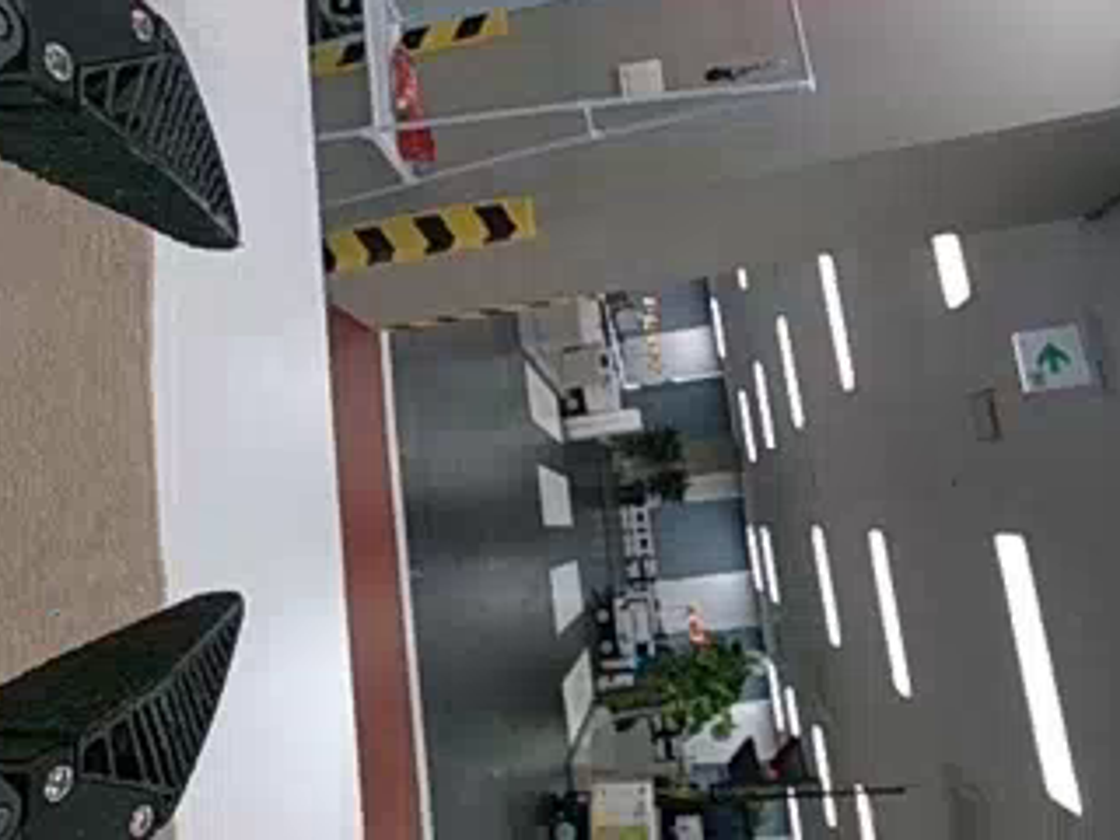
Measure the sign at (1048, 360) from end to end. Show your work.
True span ≈ 23.1 cm
Edge pixels: (1020, 365), (1086, 354)
Apparent span = √((1086 − 1020)² + (365 − 354)²) = 67 px
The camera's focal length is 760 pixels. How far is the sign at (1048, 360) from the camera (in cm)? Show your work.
Depth = focal length × true span / apparent span = 760 × 23.1 / 67 = 262.0 cm
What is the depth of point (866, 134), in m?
2.064
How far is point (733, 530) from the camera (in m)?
10.693
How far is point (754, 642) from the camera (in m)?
10.364
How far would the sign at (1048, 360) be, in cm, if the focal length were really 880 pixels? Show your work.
Depth = focal length × true span / apparent span = 880 × 23.1 / 67 = 303.4 cm
